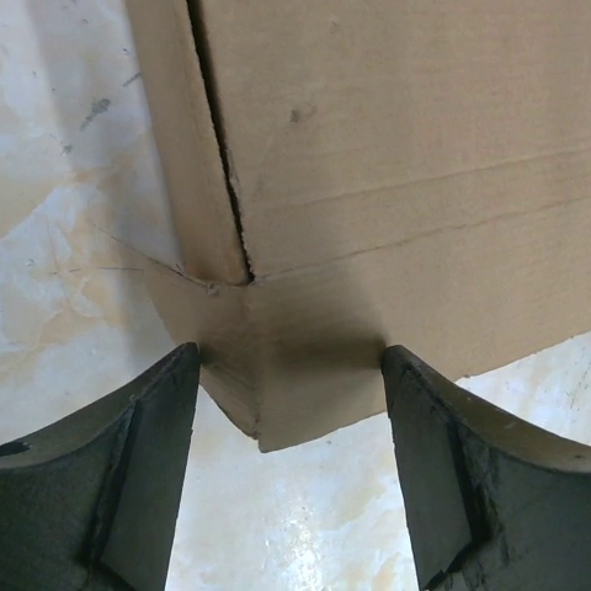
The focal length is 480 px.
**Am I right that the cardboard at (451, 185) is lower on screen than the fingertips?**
No.

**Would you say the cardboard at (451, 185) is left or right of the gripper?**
Right.

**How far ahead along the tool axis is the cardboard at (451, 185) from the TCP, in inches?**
1.6 in.

